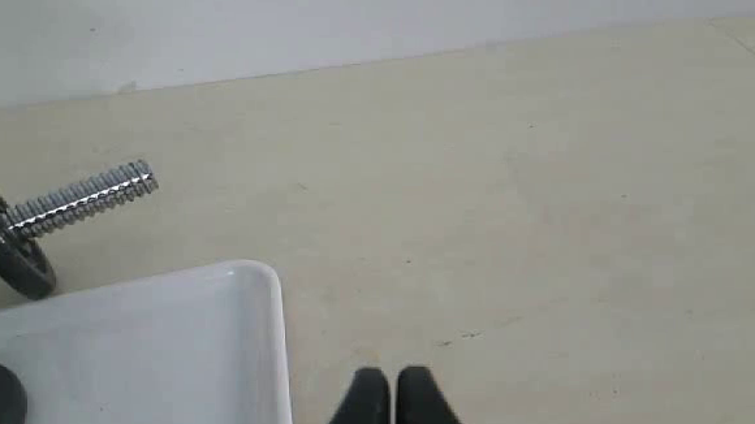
Camera view: the tray at column 143, row 384 left or right of the gripper?
A. left
B. right
=> A. left
If we only count the gripper's forward direction, how far is the tray at column 143, row 384 from the fingertips?
A. 117 millimetres
B. 196 millimetres
=> B. 196 millimetres
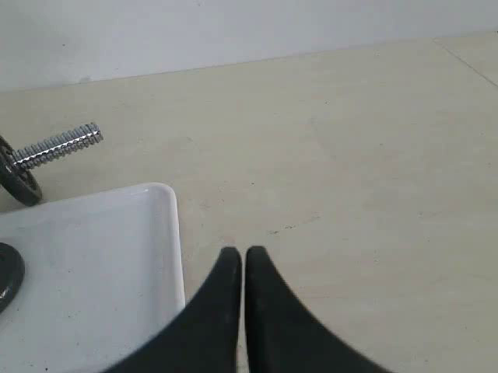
Camera view: the tray at column 117, row 256 left or right of the gripper?
A. left
B. right
=> A. left
If we only count the gripper's forward direction, how far is the tray at column 117, row 256 from the fingertips?
A. 309 millimetres
B. 489 millimetres
C. 195 millimetres
D. 123 millimetres
=> C. 195 millimetres
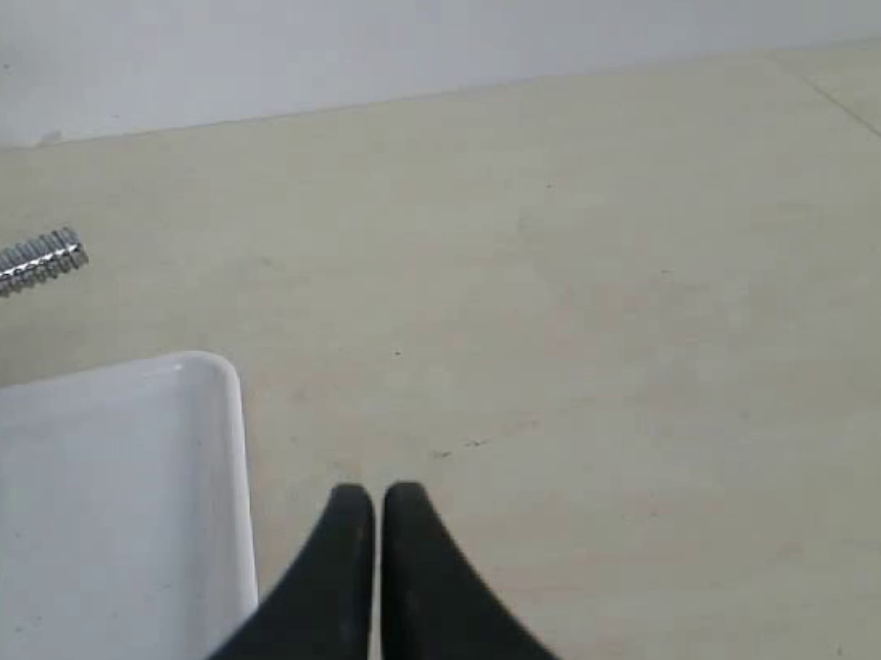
Camera view: the tray at column 86, row 520 left or right of the gripper?
A. right
B. left
=> B. left
If we only count the gripper's forward direction, how far is the tray at column 86, row 520 from the fingertips?
A. 366 millimetres
B. 49 millimetres
C. 188 millimetres
D. 96 millimetres
=> C. 188 millimetres
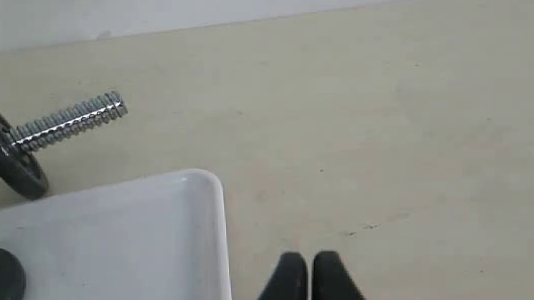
Camera view: the bar at column 70, row 120 left or right of the gripper?
A. left
B. right
=> A. left
If we only count the gripper's forward direction, how far is the tray at column 145, row 234 from the fingertips?
A. 448 millimetres
B. 222 millimetres
=> B. 222 millimetres
